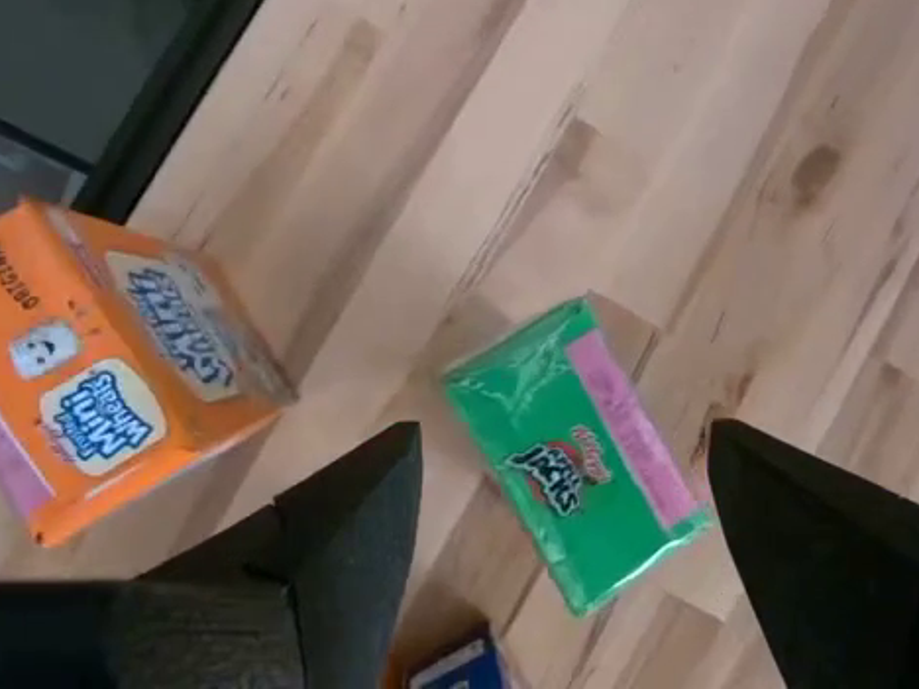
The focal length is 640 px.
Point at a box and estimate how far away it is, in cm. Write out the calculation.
Position in the image: (71, 326)
Edges: (2, 217), (166, 480)
Span in pixels = sqrt((166 - 2)^2 + (480 - 217)^2) = 310 px
Physical span: about 7.1 cm
Distance = focal length * physical span / span in pixels = 640 * 7.1 / 310 = 14.7 cm
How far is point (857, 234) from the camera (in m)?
0.302
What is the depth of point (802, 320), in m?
0.298
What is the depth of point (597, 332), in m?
0.165
